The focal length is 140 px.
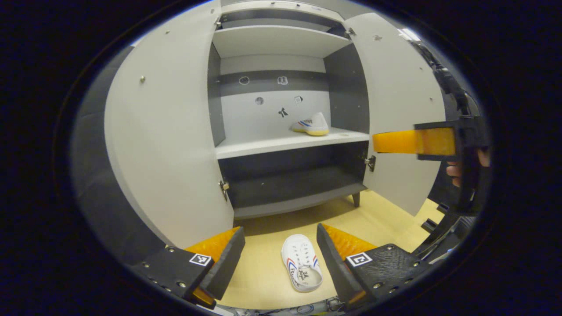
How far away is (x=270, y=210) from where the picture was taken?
0.366 metres

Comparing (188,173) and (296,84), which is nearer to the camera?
(188,173)

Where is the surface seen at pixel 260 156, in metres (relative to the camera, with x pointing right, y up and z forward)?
(-0.084, 0.013, 0.560)

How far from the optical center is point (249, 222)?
461 millimetres

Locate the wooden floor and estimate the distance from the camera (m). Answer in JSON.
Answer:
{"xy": [386, 219], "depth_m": 0.363}

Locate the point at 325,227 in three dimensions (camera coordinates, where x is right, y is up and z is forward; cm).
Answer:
(4.6, -8.0, 12.4)

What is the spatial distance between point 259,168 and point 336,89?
51.6cm

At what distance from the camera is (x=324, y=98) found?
56.6 cm

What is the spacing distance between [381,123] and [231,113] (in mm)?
539

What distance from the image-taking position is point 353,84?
15.65 inches

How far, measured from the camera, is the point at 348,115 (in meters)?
0.476

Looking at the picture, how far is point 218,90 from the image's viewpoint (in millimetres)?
441

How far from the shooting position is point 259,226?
442 mm

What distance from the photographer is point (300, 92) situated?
0.537 m

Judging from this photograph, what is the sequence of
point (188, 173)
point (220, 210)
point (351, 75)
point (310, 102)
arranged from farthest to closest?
point (310, 102)
point (351, 75)
point (220, 210)
point (188, 173)

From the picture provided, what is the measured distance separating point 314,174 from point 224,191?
36.7cm

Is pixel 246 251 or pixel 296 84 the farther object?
pixel 296 84

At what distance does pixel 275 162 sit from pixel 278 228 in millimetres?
296
